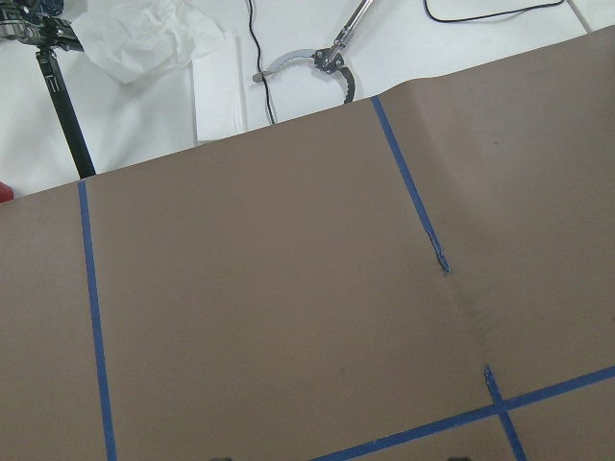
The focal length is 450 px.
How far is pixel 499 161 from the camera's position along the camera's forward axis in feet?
1.80

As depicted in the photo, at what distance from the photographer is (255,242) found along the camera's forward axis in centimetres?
53.9

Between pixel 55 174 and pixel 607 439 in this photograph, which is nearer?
pixel 607 439

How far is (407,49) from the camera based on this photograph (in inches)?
29.12

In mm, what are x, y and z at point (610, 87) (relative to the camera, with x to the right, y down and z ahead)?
(386, -186, 567)

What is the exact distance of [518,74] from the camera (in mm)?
586

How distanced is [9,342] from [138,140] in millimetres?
347

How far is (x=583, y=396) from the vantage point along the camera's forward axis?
453 millimetres

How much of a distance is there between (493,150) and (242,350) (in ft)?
1.26

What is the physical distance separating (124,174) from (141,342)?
8.71 inches

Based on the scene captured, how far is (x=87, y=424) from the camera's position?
0.48 metres

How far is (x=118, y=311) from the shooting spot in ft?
1.72

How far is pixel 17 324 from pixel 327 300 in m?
0.37

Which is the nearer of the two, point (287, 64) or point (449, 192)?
point (449, 192)

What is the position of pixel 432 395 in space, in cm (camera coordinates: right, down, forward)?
(13.0, 16.9, 46.5)

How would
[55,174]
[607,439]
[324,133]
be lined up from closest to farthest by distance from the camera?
[607,439] < [324,133] < [55,174]

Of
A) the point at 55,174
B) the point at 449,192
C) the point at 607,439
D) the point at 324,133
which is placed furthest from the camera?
the point at 55,174

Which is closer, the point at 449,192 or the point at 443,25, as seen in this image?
the point at 449,192

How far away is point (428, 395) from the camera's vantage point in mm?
466

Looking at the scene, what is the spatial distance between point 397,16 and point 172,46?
38.2cm

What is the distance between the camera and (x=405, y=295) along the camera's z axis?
1.650ft

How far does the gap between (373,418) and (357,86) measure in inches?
19.59

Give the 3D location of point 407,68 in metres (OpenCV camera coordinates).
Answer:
(0.162, -0.268, 0.727)
